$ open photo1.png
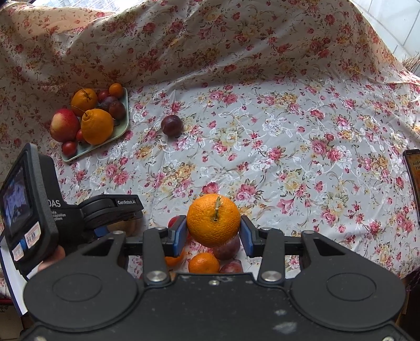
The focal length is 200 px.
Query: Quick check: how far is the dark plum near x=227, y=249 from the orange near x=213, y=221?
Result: 13.5 cm
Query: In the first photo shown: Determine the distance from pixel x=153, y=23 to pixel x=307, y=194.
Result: 40.5 cm
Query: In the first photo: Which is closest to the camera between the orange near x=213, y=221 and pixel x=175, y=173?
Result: the orange near x=213, y=221
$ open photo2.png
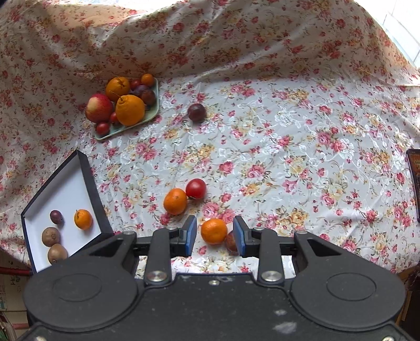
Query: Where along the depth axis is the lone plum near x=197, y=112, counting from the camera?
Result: 36.8 cm
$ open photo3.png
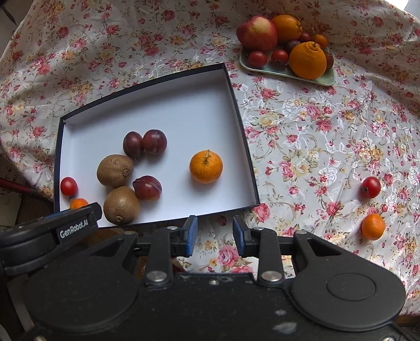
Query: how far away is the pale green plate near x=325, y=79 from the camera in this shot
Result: 30.0 cm
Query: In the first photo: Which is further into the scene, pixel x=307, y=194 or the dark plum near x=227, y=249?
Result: pixel x=307, y=194
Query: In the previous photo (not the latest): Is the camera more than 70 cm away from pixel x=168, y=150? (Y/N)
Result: N
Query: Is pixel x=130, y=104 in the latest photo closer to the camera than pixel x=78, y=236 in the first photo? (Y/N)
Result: N
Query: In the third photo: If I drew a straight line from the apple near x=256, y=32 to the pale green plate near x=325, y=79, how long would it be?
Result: 15.6 cm
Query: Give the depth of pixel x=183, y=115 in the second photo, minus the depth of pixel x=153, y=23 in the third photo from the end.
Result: 11.2 cm
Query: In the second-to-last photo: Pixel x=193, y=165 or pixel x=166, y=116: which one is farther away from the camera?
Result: pixel x=166, y=116
